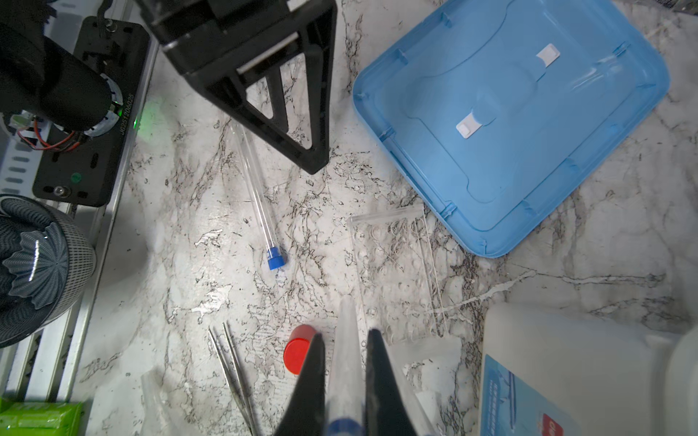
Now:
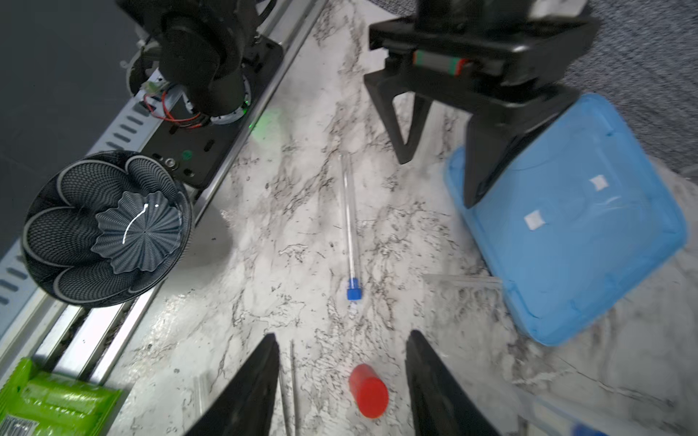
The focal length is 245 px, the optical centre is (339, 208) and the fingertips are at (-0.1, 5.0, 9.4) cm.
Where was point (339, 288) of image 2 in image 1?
[263, 261]
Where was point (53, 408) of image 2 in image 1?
[27, 430]
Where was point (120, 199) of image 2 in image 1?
[21, 241]
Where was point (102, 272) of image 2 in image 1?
[23, 311]
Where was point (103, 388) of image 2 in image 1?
[69, 404]
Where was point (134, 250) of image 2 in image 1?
[52, 283]
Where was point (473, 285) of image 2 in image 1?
[404, 217]
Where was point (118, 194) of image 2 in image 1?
[16, 238]
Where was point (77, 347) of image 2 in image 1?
[38, 376]
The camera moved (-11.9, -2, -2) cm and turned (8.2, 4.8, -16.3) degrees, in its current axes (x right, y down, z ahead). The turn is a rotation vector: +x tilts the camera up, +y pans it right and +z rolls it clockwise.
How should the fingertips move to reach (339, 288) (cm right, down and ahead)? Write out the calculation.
In image 1: (263, 261)
Lens distortion: small
With the camera's turn undone = (263, 261) rotated by (-8.2, -4.8, 16.3) degrees = (219, 272)
Parallax in x = 219 - 339 = -120 px
Pixels from centre = 219 - 339 = -120 px
Depth = (focal length * move right - pixels from centre * move ahead) / parallax = (245 * (-11.9) - (-120) * (-2)) / (-120) = (-2915.5 - 240) / (-120) = -3155.5 / (-120) = 26.3 cm
Right of the camera ≈ 0.1 cm
Down from the camera ≈ 8.0 cm
From the fingertips = (right, down, depth) - fingertips = (0.1, 8.0, 26.3) - (-0.1, 5.0, 9.4) = (0.2, 3.0, 16.9) cm
Would the fingertips close on that exact spot? no
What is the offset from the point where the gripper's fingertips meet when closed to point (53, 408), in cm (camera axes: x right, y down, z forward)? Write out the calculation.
In image 1: (27, 430)
Lens distortion: small
With the camera's turn undone = (27, 430) rotated by (-8.2, -4.8, 16.3) degrees = (-160, 407)
Parallax in x = -160 - 53 = -213 px
Pixels from centre = -160 - 339 = -499 px
Depth = (focal length * move right - pixels from centre * move ahead) / parallax = (245 * (-11.9) - (-499) * (-2)) / (-213) = (-2915.5 - 998) / (-213) = -3913.5 / (-213) = 18.4 cm
Right of the camera ≈ -21.4 cm
Down from the camera ≈ 14.1 cm
From the fingertips = (right, down, depth) - fingertips = (-21.4, 14.1, 18.4) - (-0.1, 5.0, 9.4) = (-21.3, 9.1, 9.0) cm
Would the fingertips close on that exact spot? no
